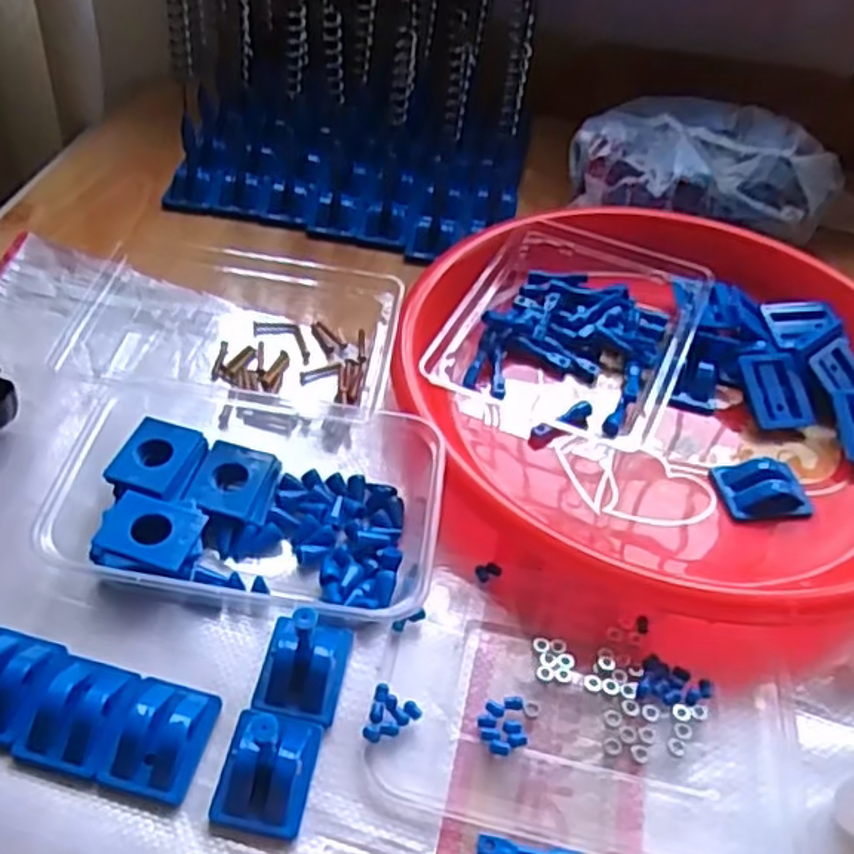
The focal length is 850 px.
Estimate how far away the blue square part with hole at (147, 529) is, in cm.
37.8
